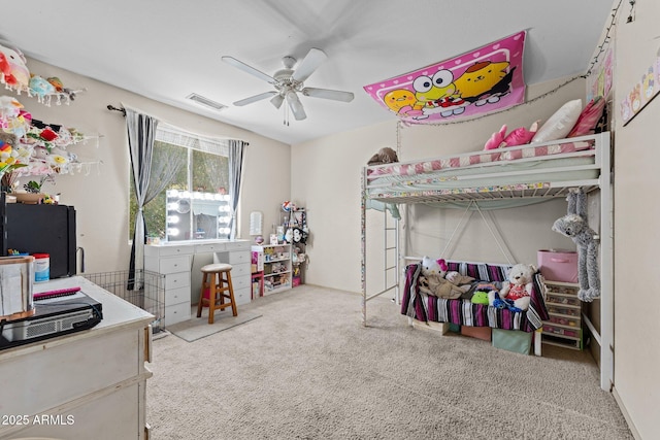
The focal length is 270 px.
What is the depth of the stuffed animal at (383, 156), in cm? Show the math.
Edges: (367, 162), (398, 158)
True span ≈ 36.3 cm
Span in pixels = sqrt((398 - 367)^2 + (162 - 158)^2) = 31 px
Distance = focal length * true span / span in pixels = 270 * 36.3 / 31 = 316.2 cm
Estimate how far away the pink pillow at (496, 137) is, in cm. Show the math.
Edges: (506, 125), (487, 150)
True span ≈ 28.9 cm
Span in pixels = sqrt((506 - 487)^2 + (150 - 125)^2) = 31 px
Distance = focal length * true span / span in pixels = 270 * 28.9 / 31 = 251.7 cm
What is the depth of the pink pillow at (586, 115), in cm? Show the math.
Edges: (601, 96), (577, 136)
True span ≈ 35.6 cm
Span in pixels = sqrt((601 - 577)^2 + (136 - 96)^2) = 47 px
Distance = focal length * true span / span in pixels = 270 * 35.6 / 47 = 204.5 cm
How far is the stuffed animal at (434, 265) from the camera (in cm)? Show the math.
Edges: (421, 267), (447, 267)
True span ≈ 30.9 cm
Span in pixels = 447 - 421 = 26 px
Distance = focal length * true span / span in pixels = 270 * 30.9 / 26 = 320.9 cm
